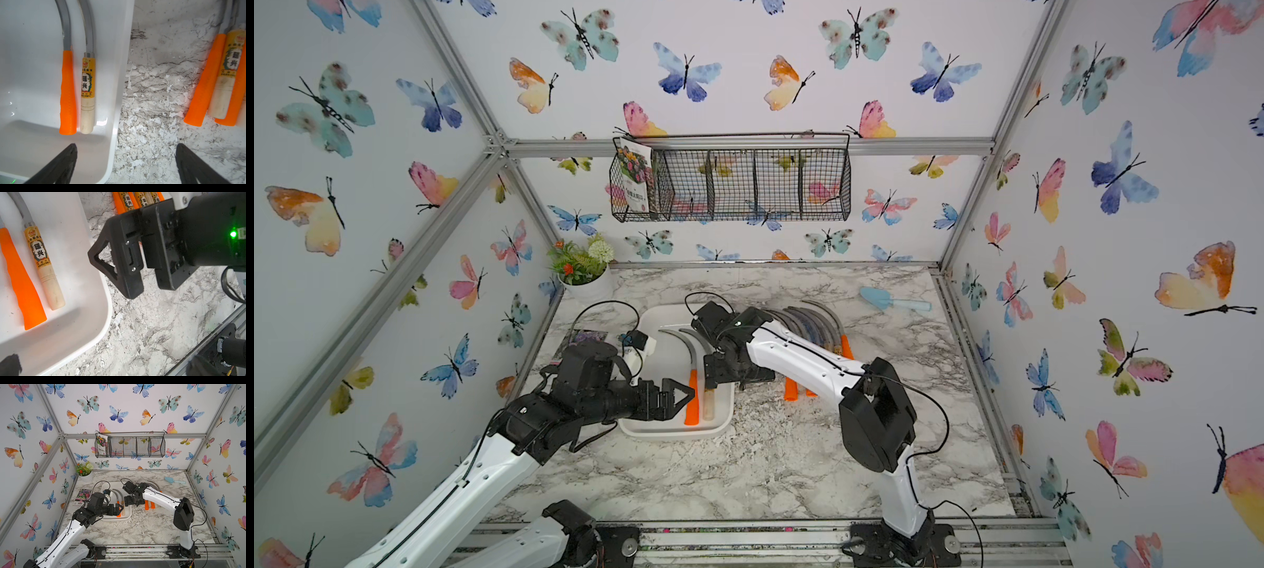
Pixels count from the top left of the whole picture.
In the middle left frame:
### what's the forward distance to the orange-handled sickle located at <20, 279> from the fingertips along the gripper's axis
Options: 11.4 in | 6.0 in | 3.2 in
6.0 in

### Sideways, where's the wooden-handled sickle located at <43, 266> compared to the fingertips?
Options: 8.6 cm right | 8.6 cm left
8.6 cm left

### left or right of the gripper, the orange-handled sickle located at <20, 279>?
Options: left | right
left

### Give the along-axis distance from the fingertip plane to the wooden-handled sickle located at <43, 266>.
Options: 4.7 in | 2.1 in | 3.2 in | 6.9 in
6.9 in

